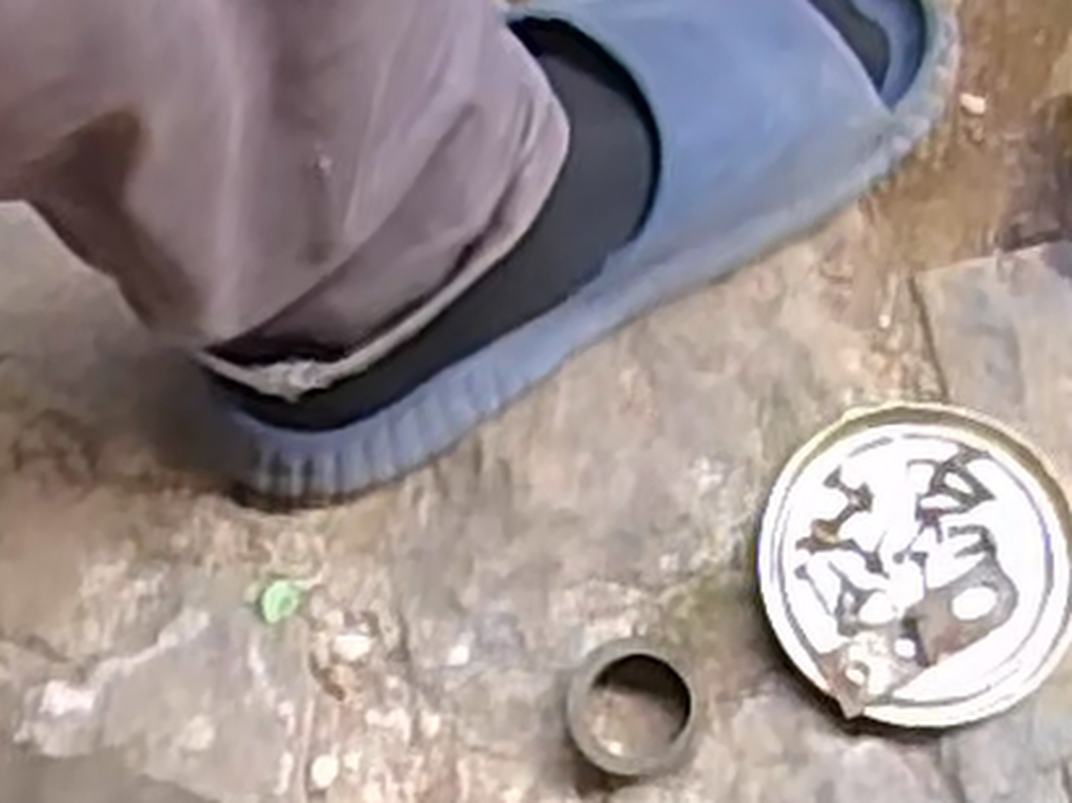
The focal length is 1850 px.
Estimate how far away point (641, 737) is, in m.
0.574
